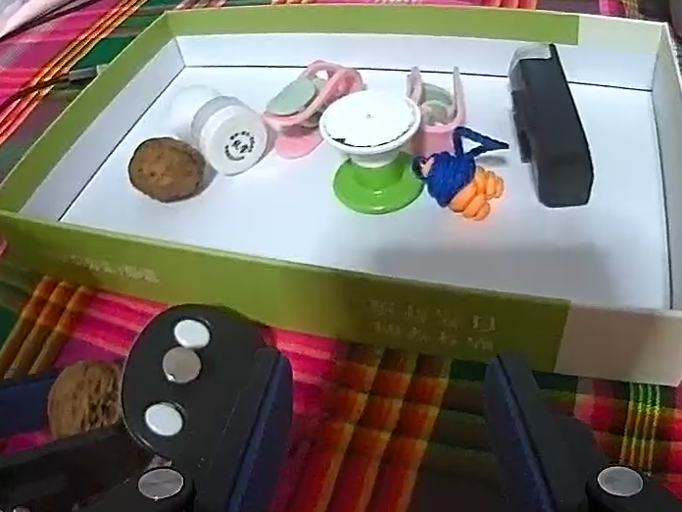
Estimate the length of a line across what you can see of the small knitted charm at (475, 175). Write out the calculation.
True size ≈ 2.8 cm
Opposite edges: (430, 155), (503, 188)
Apparent size = √((503 − 430)² + (188 − 155)²) = 80 px
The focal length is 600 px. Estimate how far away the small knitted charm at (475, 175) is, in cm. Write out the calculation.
Distance = focal length × true size / apparent size = 600 × 2.8 / 80 = 21.0 cm
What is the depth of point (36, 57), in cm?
35.6
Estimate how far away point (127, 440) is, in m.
0.14
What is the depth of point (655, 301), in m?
0.17
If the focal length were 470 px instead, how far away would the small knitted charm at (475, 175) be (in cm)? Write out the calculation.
Distance = focal length × true size / apparent size = 470 × 2.8 / 80 = 16.4 cm
